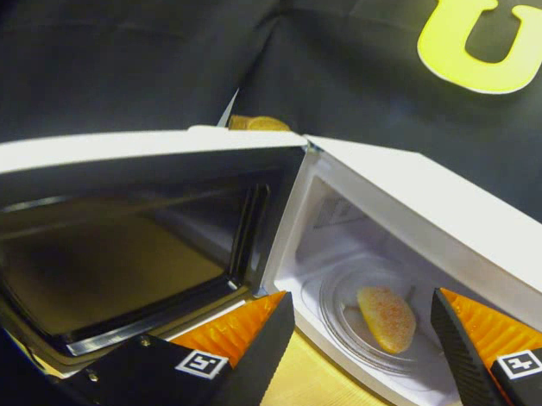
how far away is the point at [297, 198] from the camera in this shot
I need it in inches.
11 in.
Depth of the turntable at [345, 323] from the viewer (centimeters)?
30 cm.
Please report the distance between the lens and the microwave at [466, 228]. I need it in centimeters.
17 cm.
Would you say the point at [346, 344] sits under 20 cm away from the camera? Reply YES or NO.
NO.
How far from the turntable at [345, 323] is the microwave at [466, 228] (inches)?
8 in.
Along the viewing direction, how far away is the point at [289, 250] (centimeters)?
33 cm.
